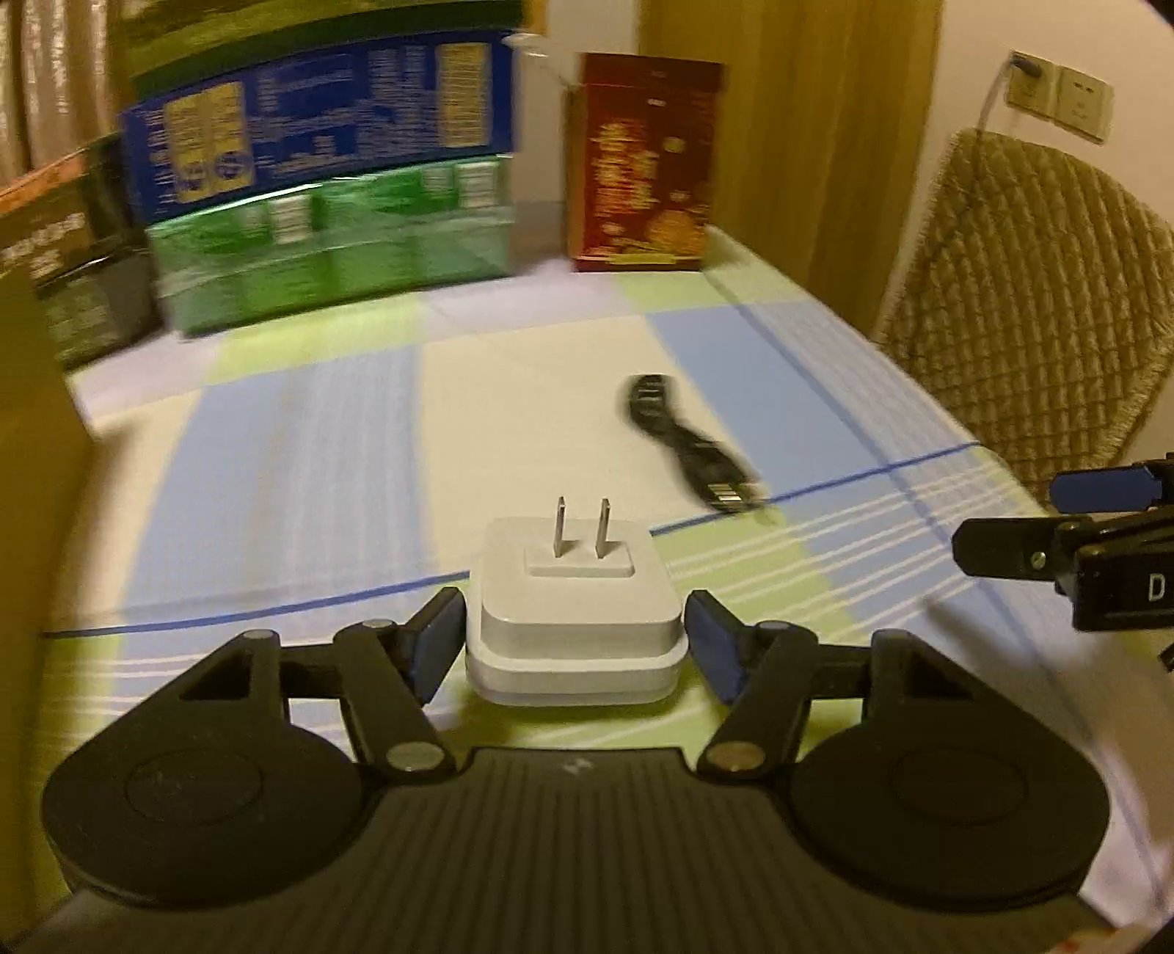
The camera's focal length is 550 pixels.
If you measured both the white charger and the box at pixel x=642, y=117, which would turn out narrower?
white charger

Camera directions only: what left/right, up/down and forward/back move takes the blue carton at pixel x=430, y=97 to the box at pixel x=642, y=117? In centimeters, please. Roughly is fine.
14 right; 1 down; 2 forward

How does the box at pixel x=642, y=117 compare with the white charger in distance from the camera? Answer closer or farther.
farther

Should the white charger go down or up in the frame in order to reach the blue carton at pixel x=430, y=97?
up

